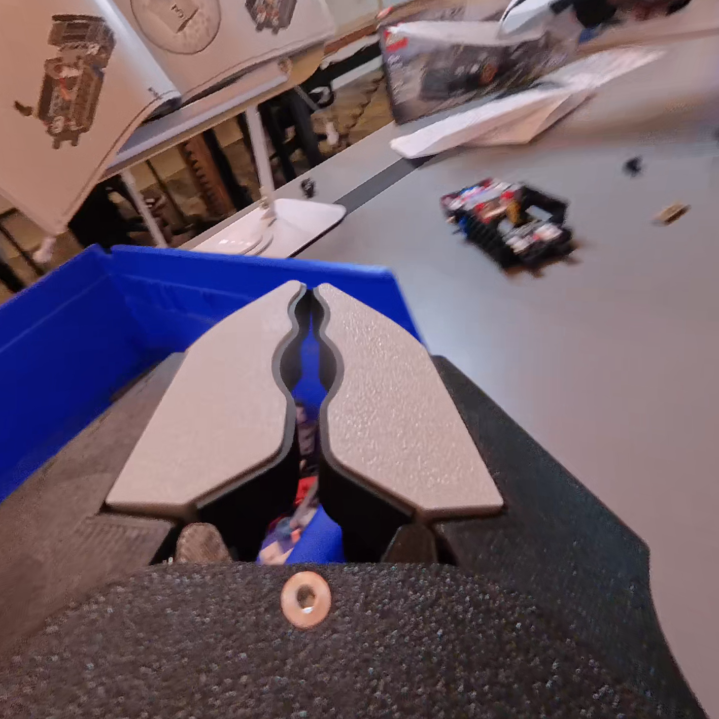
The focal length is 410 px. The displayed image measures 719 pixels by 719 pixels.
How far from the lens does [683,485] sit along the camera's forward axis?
18.7cm

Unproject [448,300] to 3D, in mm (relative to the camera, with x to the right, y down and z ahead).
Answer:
(62, -47, 303)

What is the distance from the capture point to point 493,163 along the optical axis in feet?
1.440

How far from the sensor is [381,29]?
52.7 centimetres

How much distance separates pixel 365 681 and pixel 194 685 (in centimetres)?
1.8

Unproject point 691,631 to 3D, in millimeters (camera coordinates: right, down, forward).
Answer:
(105, 86, 157)

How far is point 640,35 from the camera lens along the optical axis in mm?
601

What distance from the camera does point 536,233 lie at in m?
0.313

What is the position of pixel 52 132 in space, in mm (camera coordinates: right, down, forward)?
(-219, -162, 250)

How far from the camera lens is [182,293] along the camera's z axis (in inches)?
10.49

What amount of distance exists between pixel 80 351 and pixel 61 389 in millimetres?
33

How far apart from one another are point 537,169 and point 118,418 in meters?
0.442

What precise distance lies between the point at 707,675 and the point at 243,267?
0.231 metres

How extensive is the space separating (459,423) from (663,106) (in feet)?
1.701

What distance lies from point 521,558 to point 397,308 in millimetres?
122

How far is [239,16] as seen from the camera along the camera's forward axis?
12.15 inches

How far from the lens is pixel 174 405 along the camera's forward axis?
78 millimetres

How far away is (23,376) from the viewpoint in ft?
0.923
